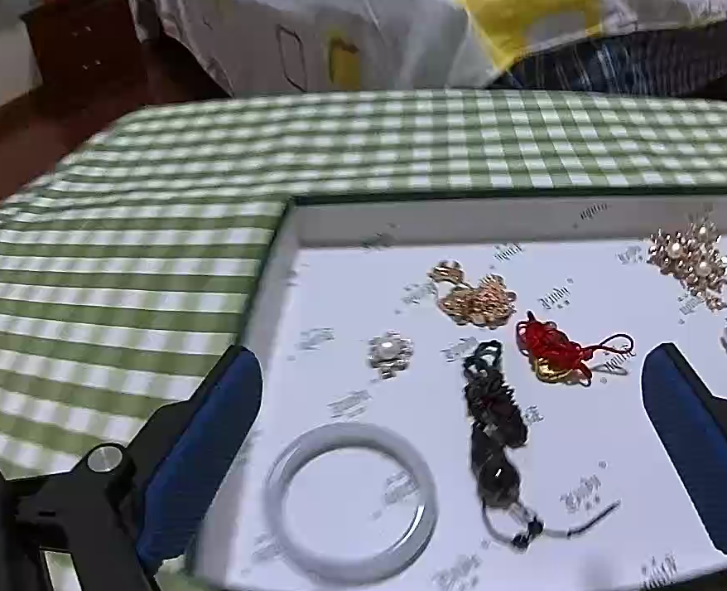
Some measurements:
From the look of it, the spot at (324, 163) is 40.8 cm from the camera.
Along the camera's viewing axis, the spot at (119, 110) is 172.2 cm out.
Of the spot at (436, 430) and the spot at (591, 483), the one in front from the camera's view is the spot at (591, 483).
The spot at (656, 176) appears at a camera distance of 33.1 cm.
The z-distance from the camera to the spot at (334, 562) is 18.4 cm.
In camera coordinates, the spot at (147, 100) has a depth of 174.4 cm.
